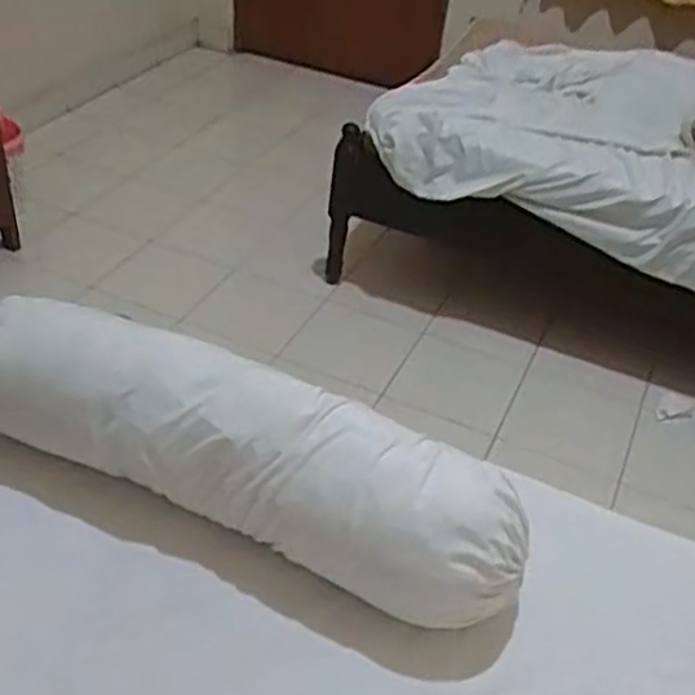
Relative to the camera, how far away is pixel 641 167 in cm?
209.5

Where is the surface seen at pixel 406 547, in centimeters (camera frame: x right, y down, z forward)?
(6.7, 22.7, 96.3)

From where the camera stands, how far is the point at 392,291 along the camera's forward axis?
2.471 meters

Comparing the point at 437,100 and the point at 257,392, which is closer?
the point at 257,392

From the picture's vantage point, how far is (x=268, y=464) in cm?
100.5

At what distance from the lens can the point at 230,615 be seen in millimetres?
1027

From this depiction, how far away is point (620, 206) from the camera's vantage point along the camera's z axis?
2.013 m

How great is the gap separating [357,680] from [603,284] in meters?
1.471

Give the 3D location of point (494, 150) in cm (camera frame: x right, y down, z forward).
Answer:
(36.1, -48.6, 211.8)

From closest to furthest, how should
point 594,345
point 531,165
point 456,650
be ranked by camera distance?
point 456,650 → point 531,165 → point 594,345

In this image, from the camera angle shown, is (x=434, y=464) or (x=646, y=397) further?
(x=646, y=397)

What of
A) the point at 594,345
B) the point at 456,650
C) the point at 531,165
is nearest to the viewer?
the point at 456,650

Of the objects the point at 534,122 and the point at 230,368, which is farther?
the point at 534,122

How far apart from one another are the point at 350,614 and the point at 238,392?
0.986ft

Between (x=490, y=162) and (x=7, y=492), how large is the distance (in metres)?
1.454

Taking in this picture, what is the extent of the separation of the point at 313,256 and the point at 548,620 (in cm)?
171.2

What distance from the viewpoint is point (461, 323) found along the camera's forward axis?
240.2cm

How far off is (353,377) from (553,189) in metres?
0.667

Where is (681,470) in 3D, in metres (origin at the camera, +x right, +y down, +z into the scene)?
(0.806, 0.298, 2.070)

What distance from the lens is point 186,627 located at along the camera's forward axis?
1.016 metres

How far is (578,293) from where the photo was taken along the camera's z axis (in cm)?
222.8

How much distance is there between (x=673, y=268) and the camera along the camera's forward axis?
203.0 cm

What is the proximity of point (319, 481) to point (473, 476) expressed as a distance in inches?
7.10
